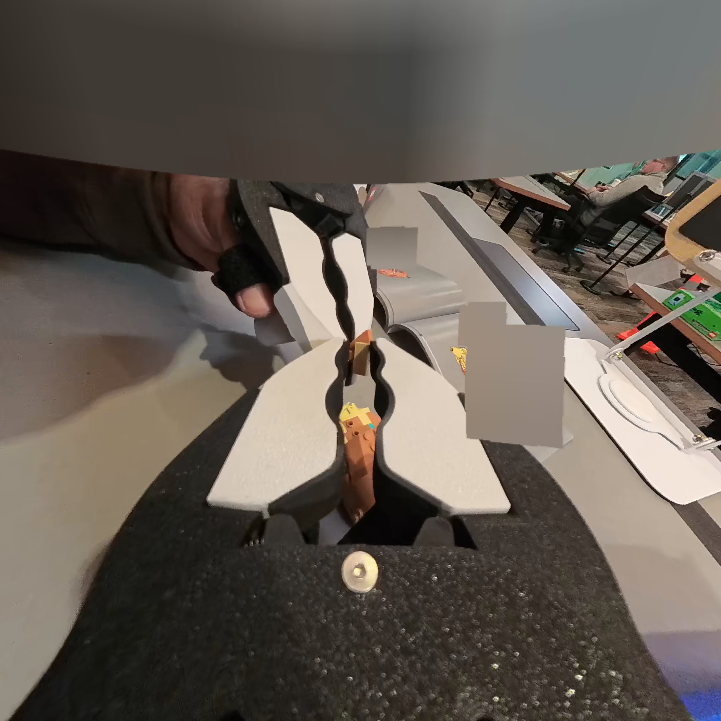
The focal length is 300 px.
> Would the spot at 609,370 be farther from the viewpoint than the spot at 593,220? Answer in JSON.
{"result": false}
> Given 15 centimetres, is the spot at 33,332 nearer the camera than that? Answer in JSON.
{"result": false}
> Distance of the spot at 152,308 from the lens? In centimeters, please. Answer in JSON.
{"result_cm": 24.3}
